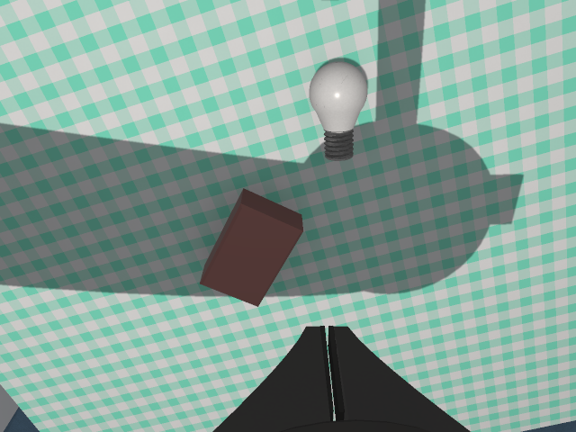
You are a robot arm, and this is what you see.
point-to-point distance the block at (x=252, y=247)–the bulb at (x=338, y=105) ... 82mm.
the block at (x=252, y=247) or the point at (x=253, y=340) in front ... The block at (x=252, y=247).
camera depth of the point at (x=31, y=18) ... 195mm.
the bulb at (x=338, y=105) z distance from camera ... 189mm.
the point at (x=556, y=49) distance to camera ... 205mm.
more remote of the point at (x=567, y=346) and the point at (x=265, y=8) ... The point at (x=567, y=346).
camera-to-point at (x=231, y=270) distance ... 230mm.
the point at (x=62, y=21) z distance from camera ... 196mm.
